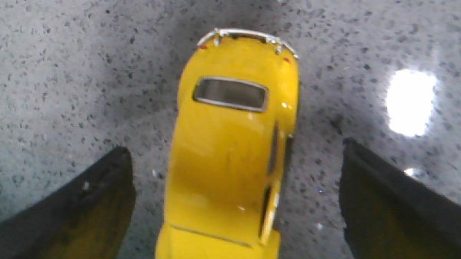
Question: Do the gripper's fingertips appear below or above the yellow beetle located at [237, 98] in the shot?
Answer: below

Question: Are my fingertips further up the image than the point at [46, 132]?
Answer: no

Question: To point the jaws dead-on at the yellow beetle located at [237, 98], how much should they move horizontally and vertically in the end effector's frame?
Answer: 2 mm right, 21 mm up

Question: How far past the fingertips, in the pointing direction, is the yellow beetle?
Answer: approx. 22 mm

